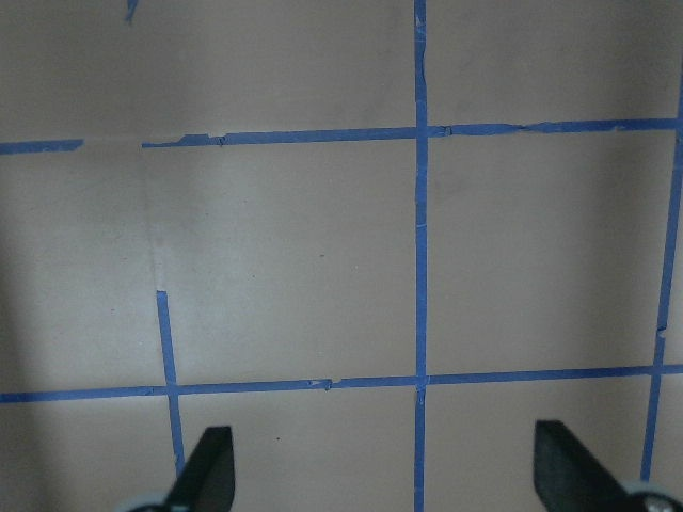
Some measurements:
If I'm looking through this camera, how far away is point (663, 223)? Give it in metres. 0.468
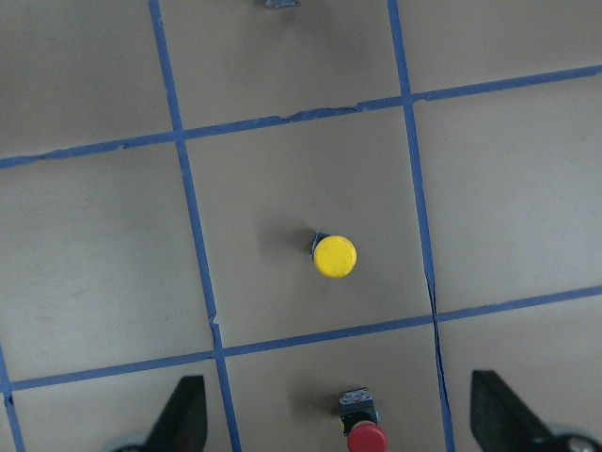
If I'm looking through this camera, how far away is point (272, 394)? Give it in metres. 0.490
